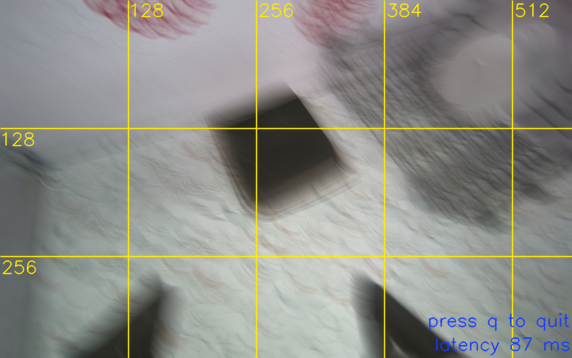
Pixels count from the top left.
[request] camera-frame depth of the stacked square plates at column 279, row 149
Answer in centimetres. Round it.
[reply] 41 centimetres.
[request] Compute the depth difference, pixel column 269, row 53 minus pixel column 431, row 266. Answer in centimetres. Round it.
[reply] 11 centimetres.
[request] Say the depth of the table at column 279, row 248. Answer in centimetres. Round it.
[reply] 38 centimetres.
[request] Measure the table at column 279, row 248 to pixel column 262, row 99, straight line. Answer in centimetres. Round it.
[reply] 37 centimetres.
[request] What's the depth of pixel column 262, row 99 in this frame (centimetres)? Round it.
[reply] 55 centimetres.
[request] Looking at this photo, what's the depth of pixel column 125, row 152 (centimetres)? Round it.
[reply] 46 centimetres.
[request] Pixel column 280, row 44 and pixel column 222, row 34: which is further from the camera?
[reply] Pixel column 280, row 44.
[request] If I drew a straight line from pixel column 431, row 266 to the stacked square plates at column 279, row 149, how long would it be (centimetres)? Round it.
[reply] 35 centimetres.
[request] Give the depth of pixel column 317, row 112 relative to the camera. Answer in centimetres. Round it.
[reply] 52 centimetres.
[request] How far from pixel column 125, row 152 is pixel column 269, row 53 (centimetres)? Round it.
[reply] 40 centimetres.
